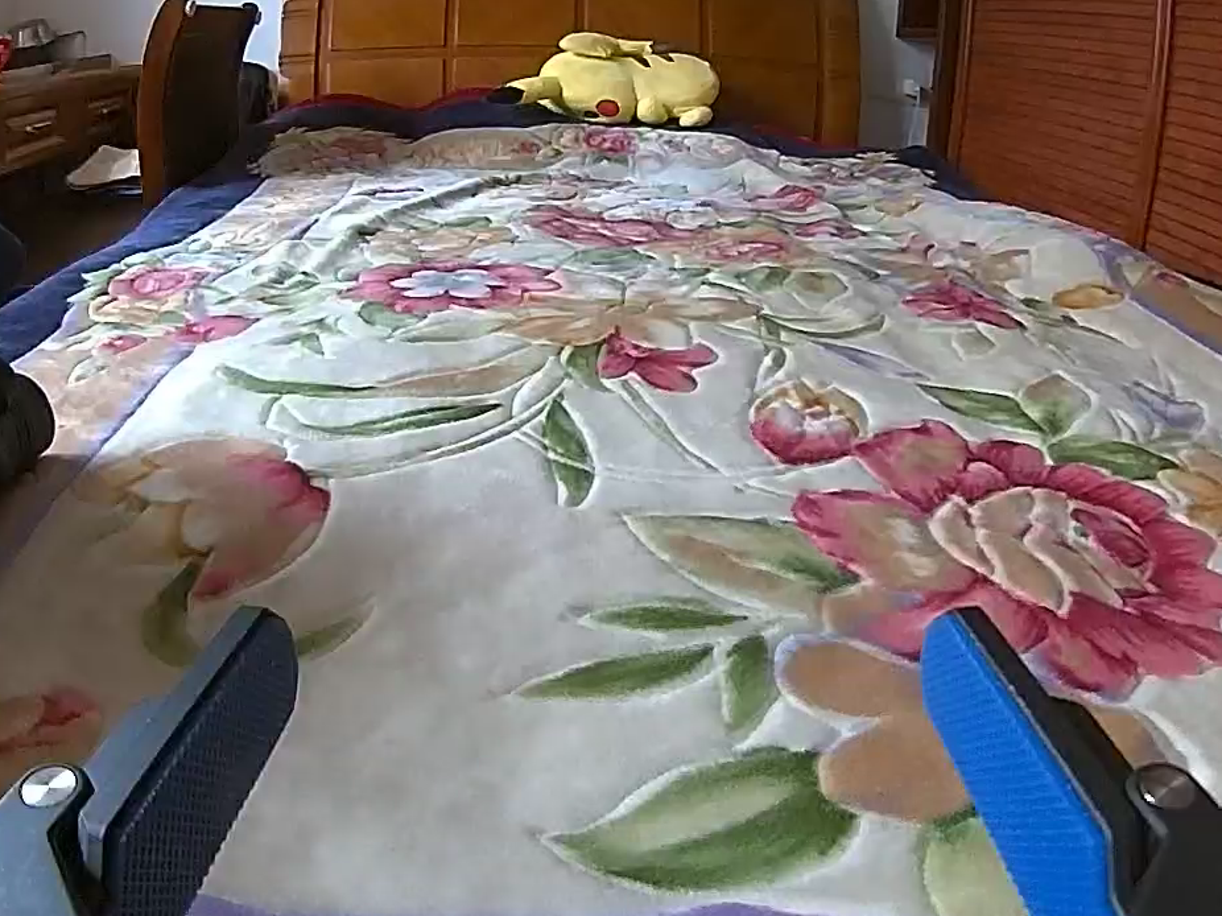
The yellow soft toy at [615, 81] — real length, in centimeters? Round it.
37 cm
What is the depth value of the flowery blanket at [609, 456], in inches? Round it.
18 in
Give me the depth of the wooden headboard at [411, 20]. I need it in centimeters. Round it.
170 cm
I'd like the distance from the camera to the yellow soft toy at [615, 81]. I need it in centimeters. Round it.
160 cm
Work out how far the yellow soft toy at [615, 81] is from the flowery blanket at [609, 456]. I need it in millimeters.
1340 mm
